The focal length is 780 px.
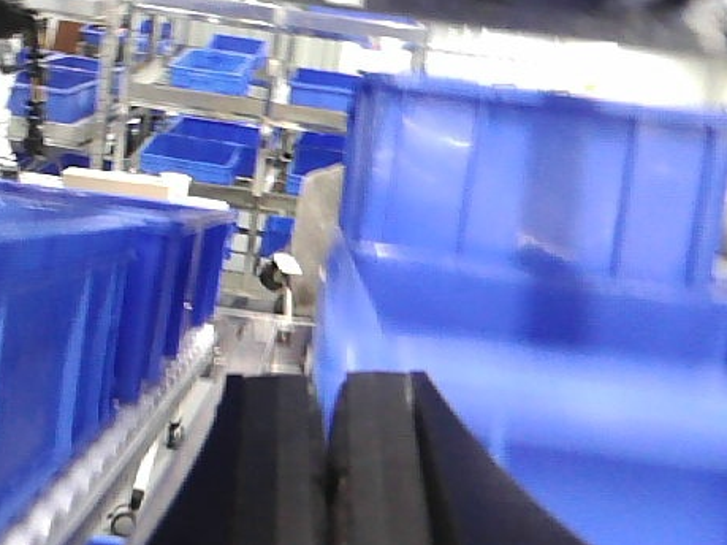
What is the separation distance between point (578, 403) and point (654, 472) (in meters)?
0.029

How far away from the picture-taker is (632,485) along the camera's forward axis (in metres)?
0.244

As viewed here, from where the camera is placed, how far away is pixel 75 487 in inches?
20.85

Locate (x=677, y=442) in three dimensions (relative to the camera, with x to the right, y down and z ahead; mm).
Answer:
(92, 50, 242)

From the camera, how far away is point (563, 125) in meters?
0.646

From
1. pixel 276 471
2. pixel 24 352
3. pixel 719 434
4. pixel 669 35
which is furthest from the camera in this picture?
pixel 669 35

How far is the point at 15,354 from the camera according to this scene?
41.1 centimetres

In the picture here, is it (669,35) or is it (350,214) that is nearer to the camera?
(350,214)

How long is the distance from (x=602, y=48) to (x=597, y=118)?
0.337m

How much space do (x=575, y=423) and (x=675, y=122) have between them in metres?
0.466

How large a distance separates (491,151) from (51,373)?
0.381 metres

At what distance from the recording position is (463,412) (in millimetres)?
242

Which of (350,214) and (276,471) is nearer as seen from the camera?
(276,471)

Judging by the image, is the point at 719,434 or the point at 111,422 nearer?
the point at 719,434

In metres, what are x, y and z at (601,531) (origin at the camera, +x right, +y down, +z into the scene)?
(0.073, 0.080, 0.255)

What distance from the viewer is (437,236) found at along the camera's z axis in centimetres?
66.8

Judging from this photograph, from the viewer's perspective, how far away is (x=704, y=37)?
960 millimetres

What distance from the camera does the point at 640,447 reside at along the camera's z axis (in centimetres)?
24.2

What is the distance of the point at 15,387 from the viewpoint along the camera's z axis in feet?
1.384

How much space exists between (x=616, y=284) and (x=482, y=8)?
1.656 ft

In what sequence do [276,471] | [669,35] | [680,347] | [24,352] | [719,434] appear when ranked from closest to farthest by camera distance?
1. [276,471]
2. [719,434]
3. [24,352]
4. [680,347]
5. [669,35]

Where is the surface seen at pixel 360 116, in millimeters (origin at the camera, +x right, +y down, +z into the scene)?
(-3, -142, 704)

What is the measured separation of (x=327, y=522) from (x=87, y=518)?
495 millimetres
